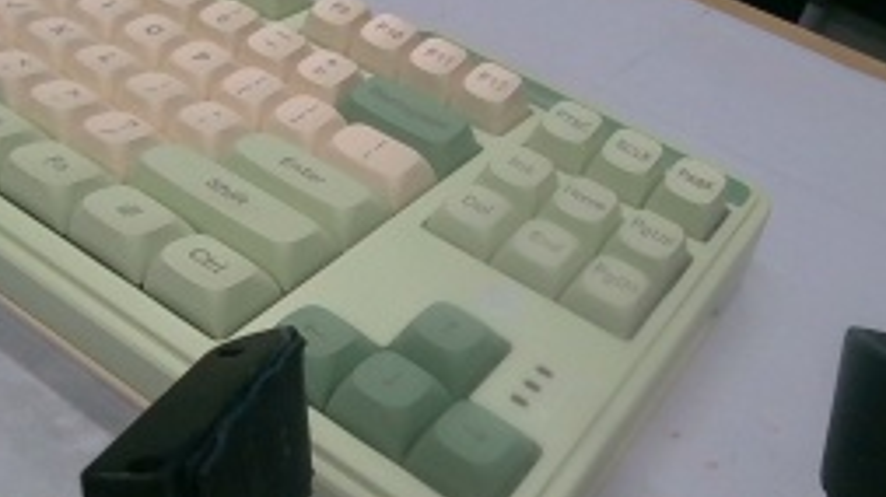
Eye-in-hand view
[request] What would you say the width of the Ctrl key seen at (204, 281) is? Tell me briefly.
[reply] About 2.3 cm.
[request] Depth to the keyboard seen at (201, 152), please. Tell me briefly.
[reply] Around 18.5 cm.
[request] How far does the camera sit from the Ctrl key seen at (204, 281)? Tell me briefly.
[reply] 15.3 cm.
